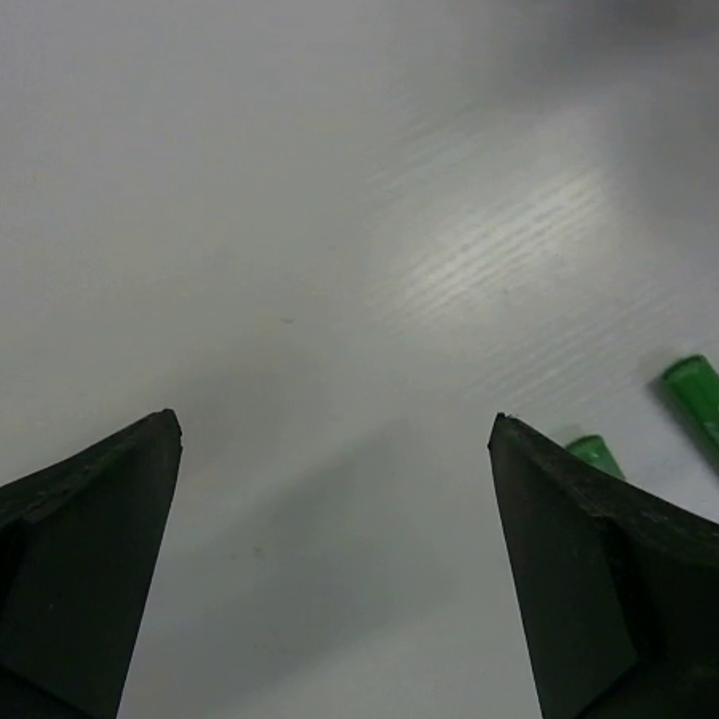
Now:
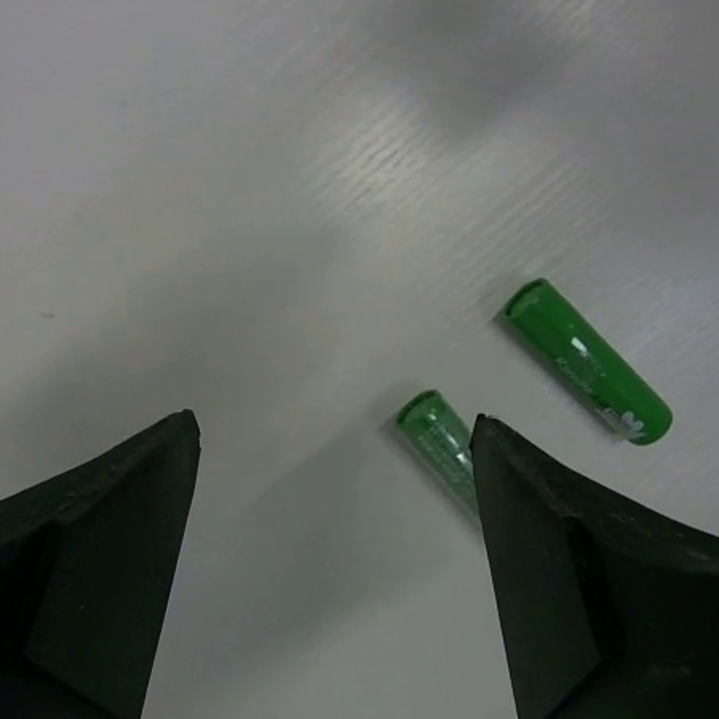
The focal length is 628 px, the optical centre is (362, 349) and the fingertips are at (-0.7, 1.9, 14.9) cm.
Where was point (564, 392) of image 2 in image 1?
[704, 456]
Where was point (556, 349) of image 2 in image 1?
[706, 414]
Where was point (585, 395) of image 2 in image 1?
out of view
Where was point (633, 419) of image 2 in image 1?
out of view
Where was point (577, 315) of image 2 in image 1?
out of view
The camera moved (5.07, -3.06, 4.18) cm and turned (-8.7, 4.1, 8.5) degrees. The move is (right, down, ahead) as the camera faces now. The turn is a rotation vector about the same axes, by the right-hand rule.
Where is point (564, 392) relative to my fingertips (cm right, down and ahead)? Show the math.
Same point in image 1: (704, 456)
Lens distortion: small
Without the rotation = (704, 456) rotated by (8.7, -4.1, -8.5) degrees = (650, 312)
Disparity in x = 650 - 564 = 86 px
Pixels from centre = 650 - 362 = 288 px
Depth = (focal length * move right - pixels from centre * move ahead) / disparity = (628 * 5.07 - 288 * 4.18) / 86 = (3183.96 - 1203.84) / 86 = 1980.12 / 86 = 23.0 cm
Right of the camera = (x - centre x) * depth / focal length = (564 - 362) * 23.0 / 628 = 7.4 cm
Down from the camera = (y - centre y) * depth / focal length = (392 - 349) * 23.0 / 628 = 1.6 cm
Offset = (right, down, depth) - fingertips = (7.4, 1.6, 23.0) - (-0.7, 1.9, 14.9) = (8.1, -0.3, 8.1) cm
If I closed now, would that point be between the fingertips? no
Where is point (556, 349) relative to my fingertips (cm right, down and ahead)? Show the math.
Same point in image 1: (706, 414)
Lens distortion: small
Without the rotation = (706, 414) rotated by (8.7, -4.1, -8.5) degrees = (649, 272)
Disparity in x = 649 - 556 = 93 px
Pixels from centre = 649 - 362 = 287 px
Depth = (focal length * move right - pixels from centre * move ahead) / disparity = (628 * 5.07 - 287 * 4.18) / 93 = (3183.96 - 1199.66) / 93 = 1984.3 / 93 = 21.3 cm
Right of the camera = (x - centre x) * depth / focal length = (556 - 362) * 21.3 / 628 = 6.6 cm
Down from the camera = (y - centre y) * depth / focal length = (349 - 349) * 21.3 / 628 = 0.0 cm
Offset = (right, down, depth) - fingertips = (6.6, 0.0, 21.3) - (-0.7, 1.9, 14.9) = (7.3, -1.9, 6.4) cm
If I closed now, would that point be between the fingertips? no
